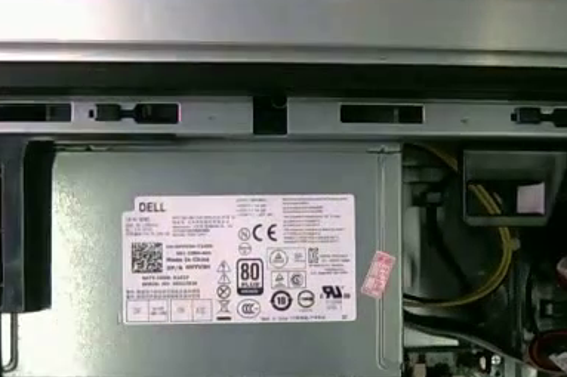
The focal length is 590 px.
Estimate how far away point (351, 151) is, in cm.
19.8
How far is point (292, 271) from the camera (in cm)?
19.7
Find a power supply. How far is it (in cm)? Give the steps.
Position in the image: (207, 265)
Opposite edges: (51, 260), (373, 260)
Span in the image = 373 − 51 = 322 px
Real span ≈ 10.7 cm
Distance from the camera = focal length × real span / span in the image = 590 × 10.7 / 322 = 19.6 cm
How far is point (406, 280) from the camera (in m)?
0.352
